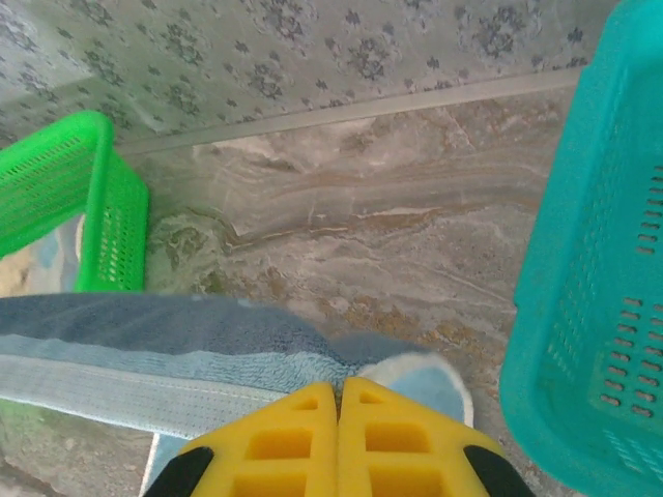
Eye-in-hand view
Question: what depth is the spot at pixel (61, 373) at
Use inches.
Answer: Roughly 5.9 in.

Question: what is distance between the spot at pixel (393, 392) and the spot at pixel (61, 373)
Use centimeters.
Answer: roughly 13.4 cm

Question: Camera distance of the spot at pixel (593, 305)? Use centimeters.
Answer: Maybe 24.9 cm.

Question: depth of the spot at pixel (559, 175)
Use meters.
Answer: About 0.196 m.

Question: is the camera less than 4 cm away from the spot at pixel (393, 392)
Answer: no

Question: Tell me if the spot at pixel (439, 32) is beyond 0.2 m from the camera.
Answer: yes

